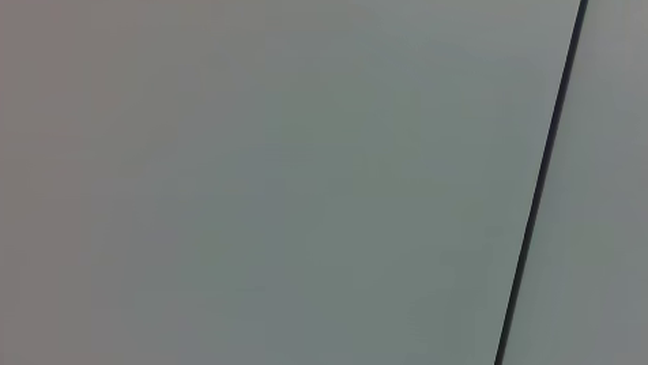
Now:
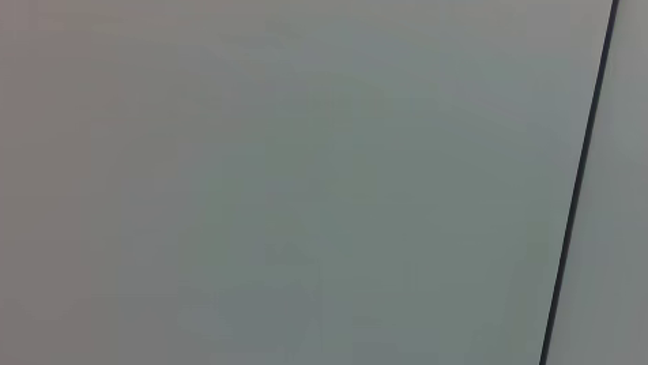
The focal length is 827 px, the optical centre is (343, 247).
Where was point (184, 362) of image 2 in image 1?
[73, 308]
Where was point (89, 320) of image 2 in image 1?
out of view
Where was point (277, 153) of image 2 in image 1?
[195, 55]
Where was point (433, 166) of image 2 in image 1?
[387, 80]
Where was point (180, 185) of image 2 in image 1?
[72, 90]
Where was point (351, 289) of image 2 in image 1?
[283, 225]
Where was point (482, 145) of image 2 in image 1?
[446, 56]
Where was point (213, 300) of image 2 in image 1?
[111, 233]
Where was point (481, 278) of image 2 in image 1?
[439, 216]
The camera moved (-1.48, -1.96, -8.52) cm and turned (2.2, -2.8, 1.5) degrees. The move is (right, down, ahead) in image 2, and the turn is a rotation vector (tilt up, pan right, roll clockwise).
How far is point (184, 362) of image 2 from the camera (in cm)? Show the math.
Same point in image 1: (73, 308)
Lens distortion: small
With the camera's turn undone = (73, 308) rotated by (-2.2, 2.8, -1.5) degrees = (118, 345)
Parallax in x = 118 - 184 = -66 px
Pixels from centre = 118 - 343 = -225 px
Depth = (focal length * move right - pixels from centre * move ahead) / parallax = (827 * (-1.48) - (-225) * (-8.52)) / (-66) = (-1223.96 - 1917) / (-66) = -3140.96 / (-66) = 47.6 cm
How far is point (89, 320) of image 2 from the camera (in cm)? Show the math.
Same point in image 1: out of view, so can't triangulate
Depth by eye ~ 48.0 cm
